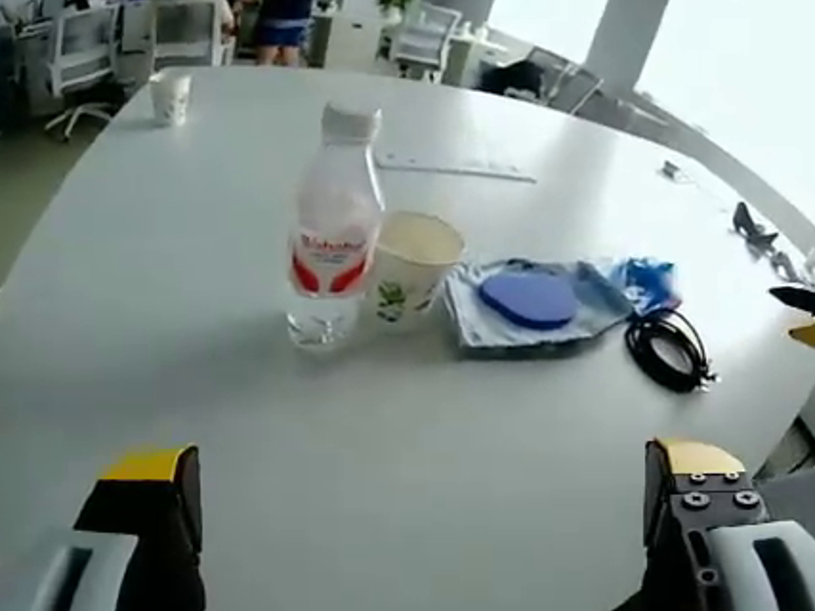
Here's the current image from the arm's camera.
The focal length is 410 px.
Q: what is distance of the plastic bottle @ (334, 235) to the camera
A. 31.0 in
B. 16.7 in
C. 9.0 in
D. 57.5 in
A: C.
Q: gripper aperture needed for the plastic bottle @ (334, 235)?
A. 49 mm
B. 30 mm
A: A.
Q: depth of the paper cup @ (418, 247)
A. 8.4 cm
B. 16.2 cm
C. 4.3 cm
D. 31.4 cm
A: D.
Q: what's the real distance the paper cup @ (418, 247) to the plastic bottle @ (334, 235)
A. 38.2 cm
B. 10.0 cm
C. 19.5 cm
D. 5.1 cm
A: B.
